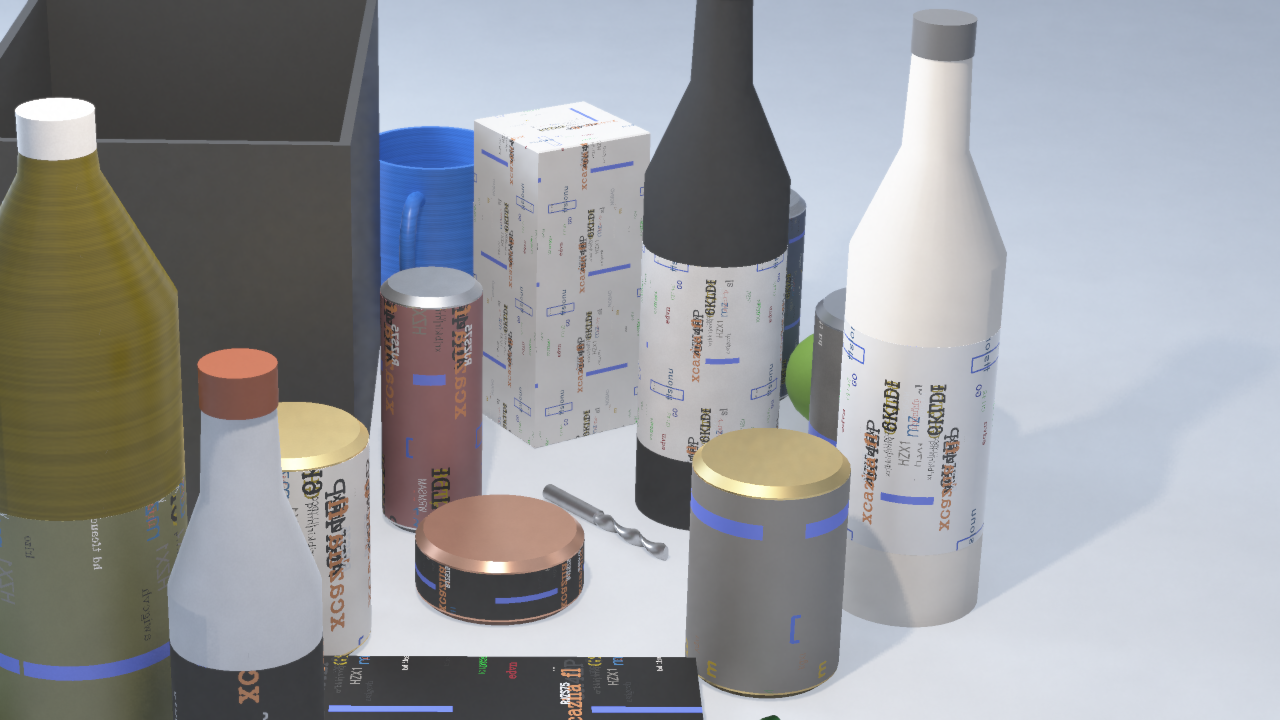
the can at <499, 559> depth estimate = 4.2 feet
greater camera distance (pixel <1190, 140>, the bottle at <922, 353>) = Pixel <1190, 140>
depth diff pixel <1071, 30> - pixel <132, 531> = 4.3 feet
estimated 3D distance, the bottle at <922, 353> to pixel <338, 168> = 1.0 feet
